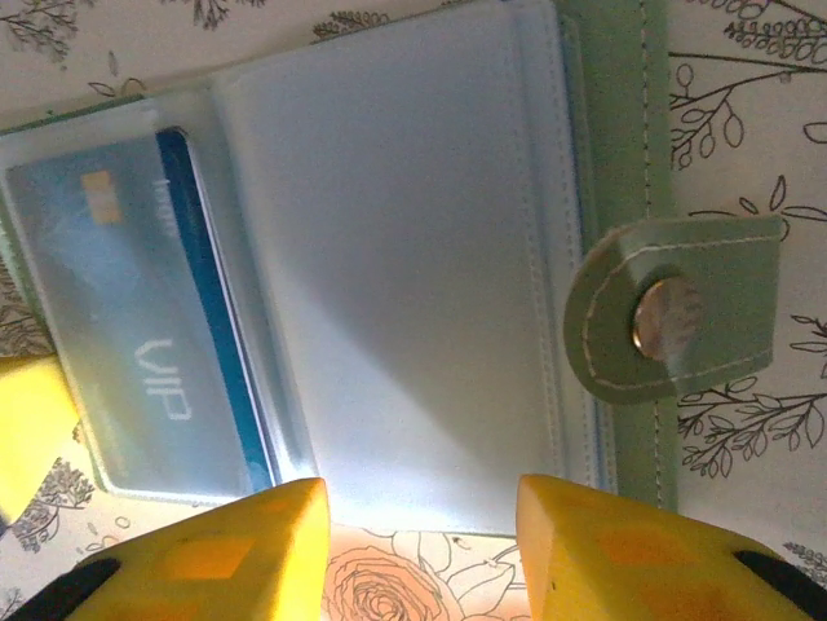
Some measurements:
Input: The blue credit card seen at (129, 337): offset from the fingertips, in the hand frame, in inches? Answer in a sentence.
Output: The displacement from the fingertips to the blue credit card seen at (129, 337) in the end-effector frame is 2.7 in left, 0.6 in up and 1.4 in forward.
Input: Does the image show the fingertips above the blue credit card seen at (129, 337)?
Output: No.
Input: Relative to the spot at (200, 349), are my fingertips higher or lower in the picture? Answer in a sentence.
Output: In the picture, the fingertips appear lower than the spot at (200, 349).
